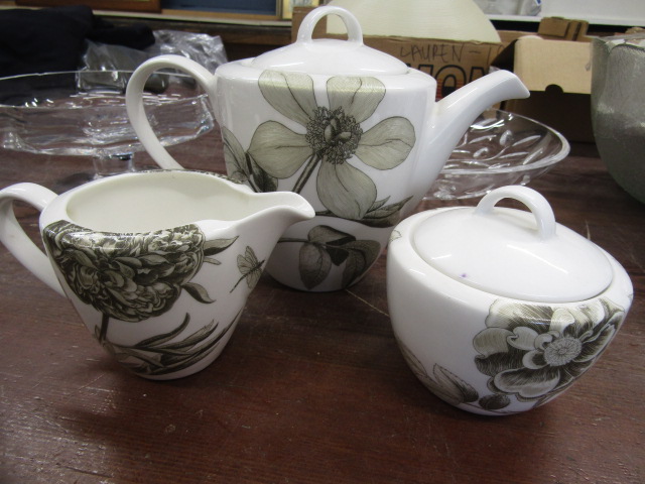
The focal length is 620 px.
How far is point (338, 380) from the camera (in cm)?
30.6
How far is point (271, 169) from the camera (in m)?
0.327
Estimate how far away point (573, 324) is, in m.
0.256
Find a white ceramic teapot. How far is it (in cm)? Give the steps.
Pixel: (332, 140)
Endpoints: (129, 113), (446, 155)
Apparent size = √((446 - 129)² + (155 - 113)²) = 320 px
True size ≈ 16.8 cm
Depth = focal length · true size / apparent size = 620 · 16.8 / 320 = 32.5 cm
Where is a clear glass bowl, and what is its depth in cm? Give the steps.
Pixel: (498, 155)
Endpoints: (425, 197), (557, 132)
Apparent size = √((557 - 425)² + (197 - 132)²) = 147 px
True size ≈ 11.9 cm
Depth = focal length · true size / apparent size = 620 · 11.9 / 147 = 50.2 cm
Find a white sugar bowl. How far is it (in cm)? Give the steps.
Pixel: (500, 301)
Endpoints: (387, 281), (621, 324)
Apparent size = √((621 - 387)² + (324 - 281)²) = 238 px
True size ≈ 10.3 cm
Depth = focal length · true size / apparent size = 620 · 10.3 / 238 = 26.8 cm
